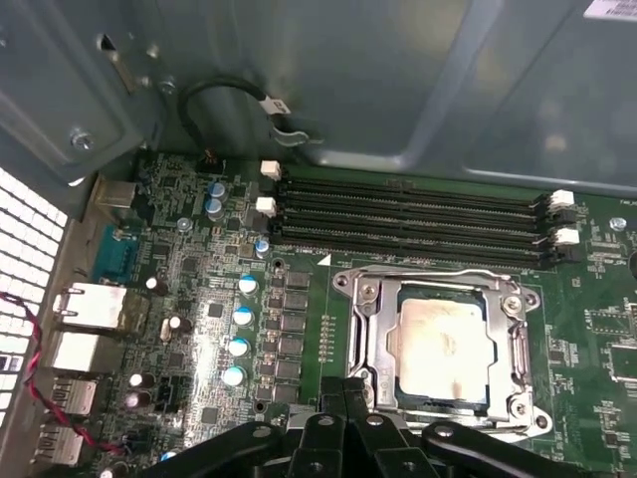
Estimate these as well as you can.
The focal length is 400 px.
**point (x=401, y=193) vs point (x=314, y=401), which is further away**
Point (x=401, y=193).

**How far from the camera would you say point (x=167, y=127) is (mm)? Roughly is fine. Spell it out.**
One hundred eighty-nine millimetres.

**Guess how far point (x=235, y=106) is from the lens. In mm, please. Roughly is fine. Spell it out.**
One hundred seventy-five millimetres.

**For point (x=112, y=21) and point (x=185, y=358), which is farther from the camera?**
Point (x=185, y=358).

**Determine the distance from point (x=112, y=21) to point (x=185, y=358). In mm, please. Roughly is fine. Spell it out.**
One hundred thirty-five millimetres.

